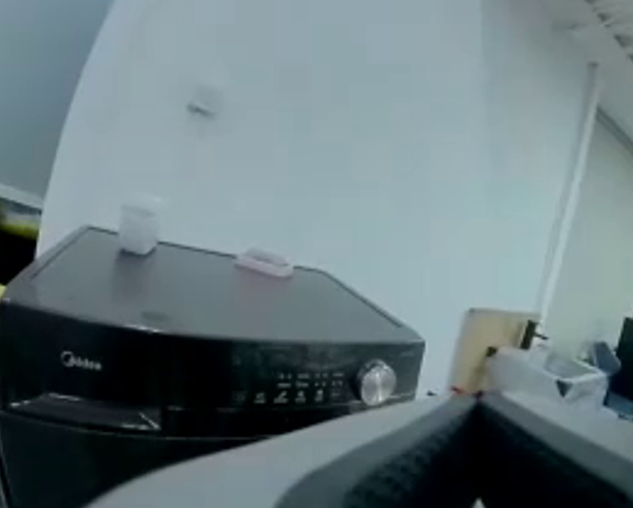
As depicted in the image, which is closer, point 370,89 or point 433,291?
point 370,89

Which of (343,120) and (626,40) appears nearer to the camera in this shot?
(343,120)

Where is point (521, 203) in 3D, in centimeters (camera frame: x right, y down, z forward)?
(99.6, -24.4, 161.0)

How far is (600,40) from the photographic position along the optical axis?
57.78 inches

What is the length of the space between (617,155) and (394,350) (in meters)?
2.749

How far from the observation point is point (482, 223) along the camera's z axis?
154.2cm

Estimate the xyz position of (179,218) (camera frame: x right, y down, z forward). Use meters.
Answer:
(-0.406, -0.098, 1.150)

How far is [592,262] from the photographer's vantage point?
2166 millimetres

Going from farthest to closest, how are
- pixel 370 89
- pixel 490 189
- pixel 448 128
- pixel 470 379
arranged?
1. pixel 470 379
2. pixel 490 189
3. pixel 448 128
4. pixel 370 89

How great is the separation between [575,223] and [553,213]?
0.475m

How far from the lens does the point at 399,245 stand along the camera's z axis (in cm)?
141.3

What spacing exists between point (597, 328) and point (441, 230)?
81.92 inches

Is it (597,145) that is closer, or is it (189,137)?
(189,137)

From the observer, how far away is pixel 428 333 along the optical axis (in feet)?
5.092

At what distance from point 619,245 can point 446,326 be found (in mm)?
2023

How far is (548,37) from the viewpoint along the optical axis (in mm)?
1443

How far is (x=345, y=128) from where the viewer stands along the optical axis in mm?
1240

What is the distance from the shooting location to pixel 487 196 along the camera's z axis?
1519 mm

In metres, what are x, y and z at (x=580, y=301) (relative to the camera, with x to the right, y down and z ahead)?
(1.864, 0.404, 2.200)

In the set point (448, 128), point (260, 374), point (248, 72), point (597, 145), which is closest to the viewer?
point (260, 374)

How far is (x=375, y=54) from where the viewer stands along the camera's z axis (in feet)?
3.964

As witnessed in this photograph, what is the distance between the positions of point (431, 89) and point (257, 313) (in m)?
1.164

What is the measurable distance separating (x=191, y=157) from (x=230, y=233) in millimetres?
252
